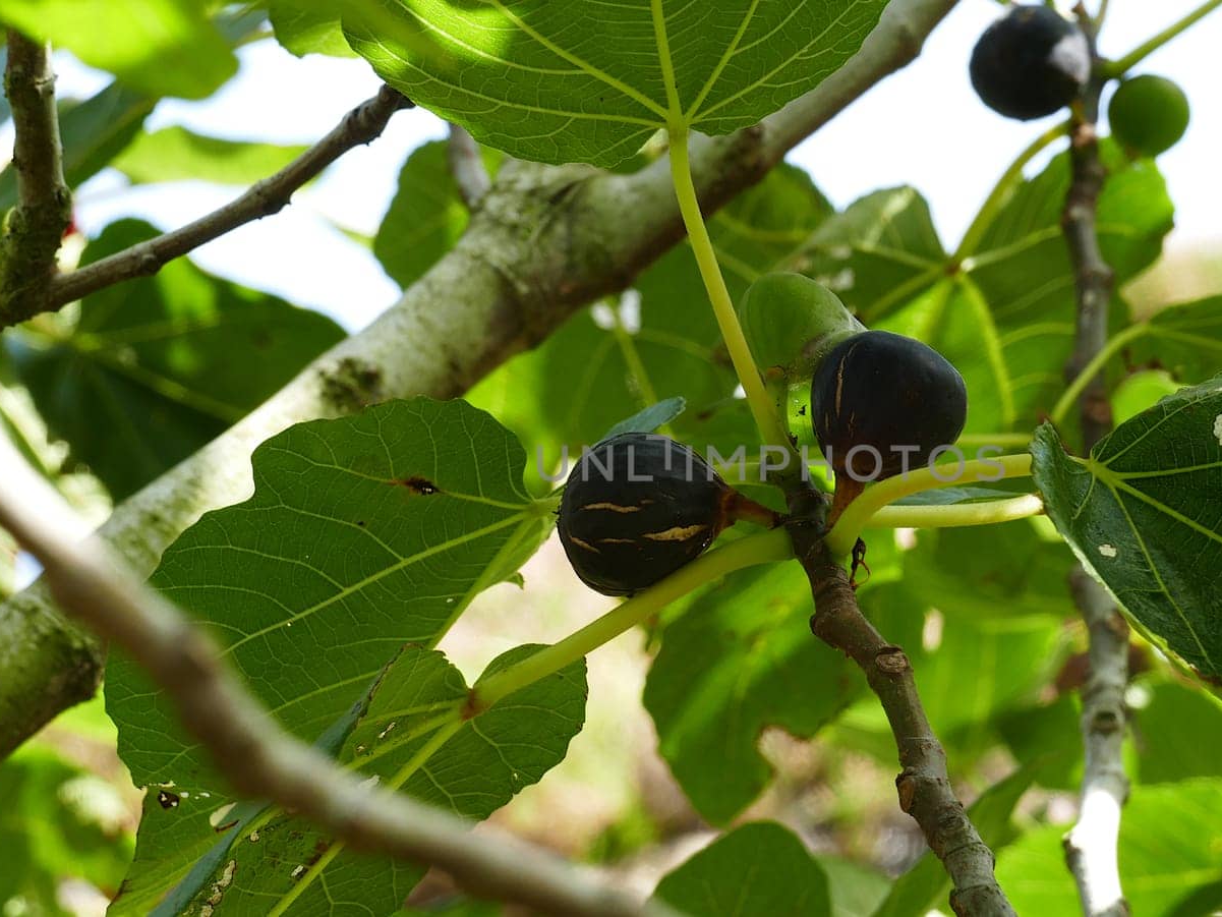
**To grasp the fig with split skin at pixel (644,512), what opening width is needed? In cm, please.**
roughly 3.4 cm

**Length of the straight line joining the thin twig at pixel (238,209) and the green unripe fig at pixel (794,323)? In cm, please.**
roughly 13.6 cm

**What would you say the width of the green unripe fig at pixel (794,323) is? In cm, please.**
roughly 2.5 cm

